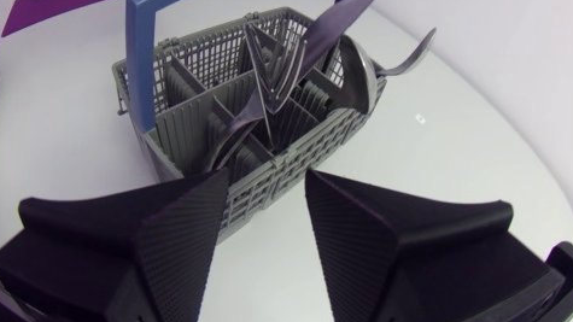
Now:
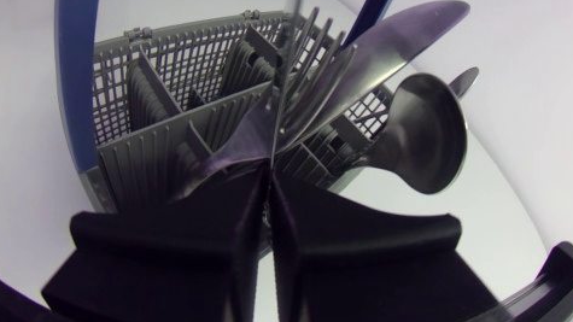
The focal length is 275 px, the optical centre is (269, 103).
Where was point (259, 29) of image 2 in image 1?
[261, 26]
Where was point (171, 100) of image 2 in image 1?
[200, 86]
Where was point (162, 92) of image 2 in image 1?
[192, 81]
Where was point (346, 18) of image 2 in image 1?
hidden
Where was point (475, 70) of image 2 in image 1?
[434, 30]
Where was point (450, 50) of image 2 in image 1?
[446, 18]
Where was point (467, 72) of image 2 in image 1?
[430, 32]
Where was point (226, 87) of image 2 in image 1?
[241, 75]
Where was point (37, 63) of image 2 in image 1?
[80, 80]
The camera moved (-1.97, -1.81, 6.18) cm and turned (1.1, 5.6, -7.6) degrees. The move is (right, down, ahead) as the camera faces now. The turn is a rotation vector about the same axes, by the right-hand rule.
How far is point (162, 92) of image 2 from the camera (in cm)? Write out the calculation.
Same point in image 1: (192, 81)
Lens distortion: too large to triangulate
Depth ≈ 16.2 cm
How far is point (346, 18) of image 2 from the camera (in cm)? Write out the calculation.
Same point in image 1: hidden, so can't triangulate
Depth ≈ 63.5 cm
